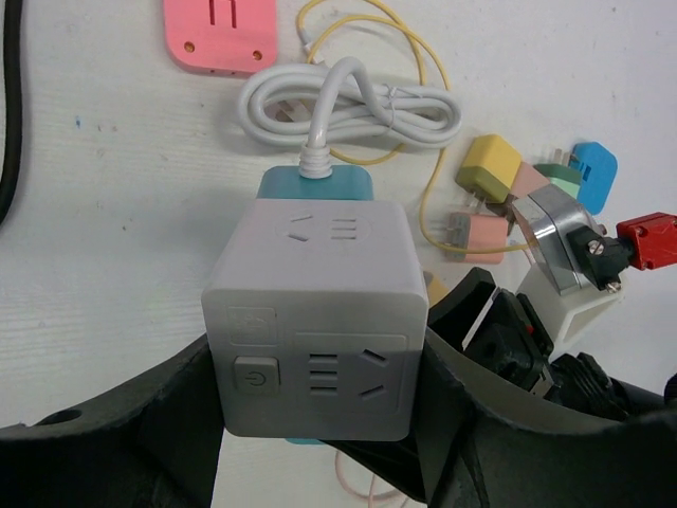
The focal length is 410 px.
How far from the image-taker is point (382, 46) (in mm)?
304

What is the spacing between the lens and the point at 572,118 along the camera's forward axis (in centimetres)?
40.2

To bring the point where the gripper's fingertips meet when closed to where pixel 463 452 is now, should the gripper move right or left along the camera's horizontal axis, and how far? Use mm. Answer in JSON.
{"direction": "right", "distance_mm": 32}

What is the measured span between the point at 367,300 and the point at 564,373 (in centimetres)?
14.3

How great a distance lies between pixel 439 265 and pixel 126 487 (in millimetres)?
317

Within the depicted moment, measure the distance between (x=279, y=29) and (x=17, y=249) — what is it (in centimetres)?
20.8

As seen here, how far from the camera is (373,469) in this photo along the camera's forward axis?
8.43 inches

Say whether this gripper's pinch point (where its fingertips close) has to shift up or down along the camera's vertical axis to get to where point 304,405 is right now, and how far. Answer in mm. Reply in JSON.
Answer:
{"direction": "down", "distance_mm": 18}

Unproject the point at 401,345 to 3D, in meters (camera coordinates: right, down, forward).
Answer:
(0.015, 0.023, 0.109)

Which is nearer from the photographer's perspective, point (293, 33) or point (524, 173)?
point (293, 33)

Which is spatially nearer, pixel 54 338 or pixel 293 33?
pixel 54 338

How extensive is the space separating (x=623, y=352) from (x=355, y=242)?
0.530 metres

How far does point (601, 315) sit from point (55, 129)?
29.6cm

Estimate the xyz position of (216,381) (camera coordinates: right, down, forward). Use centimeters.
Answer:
(-3.7, 3.5, 11.7)

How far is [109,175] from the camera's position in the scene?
9.60 inches

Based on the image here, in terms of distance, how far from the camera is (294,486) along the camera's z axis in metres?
0.333

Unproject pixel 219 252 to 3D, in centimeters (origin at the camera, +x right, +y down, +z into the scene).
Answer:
(-8.5, -0.3, 27.8)

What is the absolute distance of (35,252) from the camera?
0.234 m

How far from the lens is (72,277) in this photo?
0.800ft

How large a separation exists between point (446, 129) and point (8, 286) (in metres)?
0.312

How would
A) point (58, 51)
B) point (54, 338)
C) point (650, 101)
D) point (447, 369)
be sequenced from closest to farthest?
1. point (447, 369)
2. point (58, 51)
3. point (54, 338)
4. point (650, 101)

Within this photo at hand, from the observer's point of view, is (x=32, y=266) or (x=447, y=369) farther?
(x=32, y=266)

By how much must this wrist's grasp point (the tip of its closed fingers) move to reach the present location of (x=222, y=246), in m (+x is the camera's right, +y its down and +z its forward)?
(-0.075, -0.032, 0.130)

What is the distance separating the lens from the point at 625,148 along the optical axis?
444mm

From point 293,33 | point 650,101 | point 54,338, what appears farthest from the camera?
point 650,101

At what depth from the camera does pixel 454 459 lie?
0.295 feet

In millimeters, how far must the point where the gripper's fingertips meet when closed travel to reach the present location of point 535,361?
92
